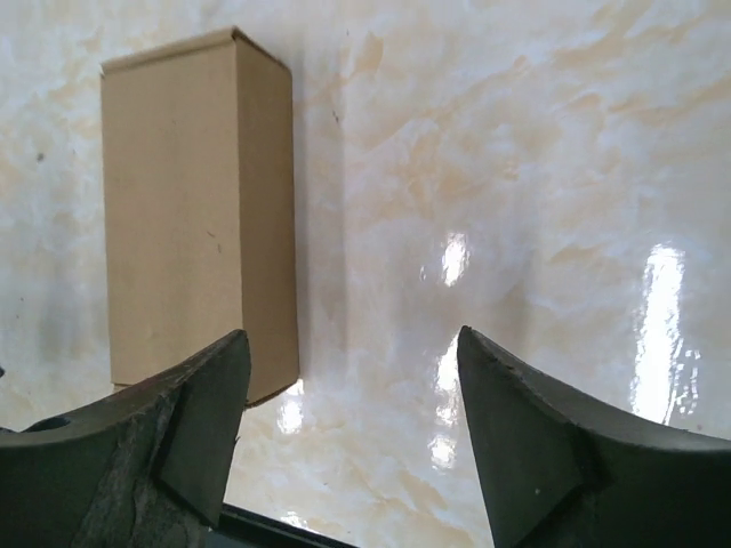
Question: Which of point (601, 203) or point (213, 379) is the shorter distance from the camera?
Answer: point (213, 379)

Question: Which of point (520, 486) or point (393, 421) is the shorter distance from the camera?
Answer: point (520, 486)

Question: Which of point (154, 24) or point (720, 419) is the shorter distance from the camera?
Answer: point (720, 419)

